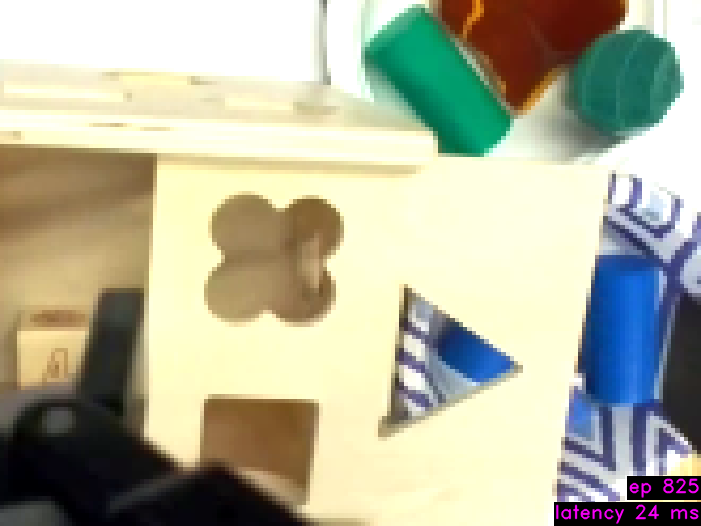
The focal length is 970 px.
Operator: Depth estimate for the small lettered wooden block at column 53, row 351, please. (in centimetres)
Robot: 35.4
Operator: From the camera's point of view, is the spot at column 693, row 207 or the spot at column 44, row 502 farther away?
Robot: spot at column 693, row 207
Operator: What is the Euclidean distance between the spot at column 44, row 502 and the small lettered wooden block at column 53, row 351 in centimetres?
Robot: 26.0
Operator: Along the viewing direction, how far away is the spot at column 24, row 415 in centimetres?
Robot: 11.2
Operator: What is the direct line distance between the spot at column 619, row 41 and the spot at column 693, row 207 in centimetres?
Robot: 10.2
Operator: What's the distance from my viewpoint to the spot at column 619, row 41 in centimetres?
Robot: 41.0
